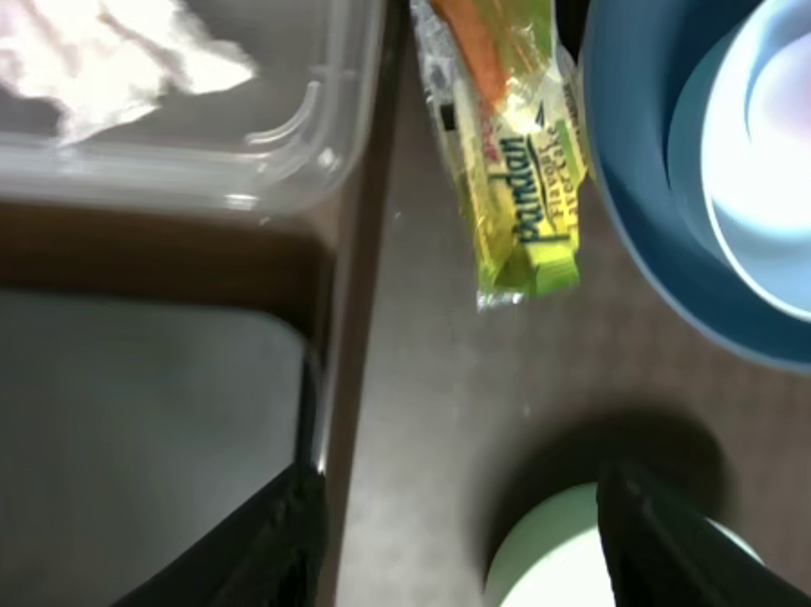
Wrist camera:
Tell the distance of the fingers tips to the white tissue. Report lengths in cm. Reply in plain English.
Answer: I'd put it at 16.9 centimetres.
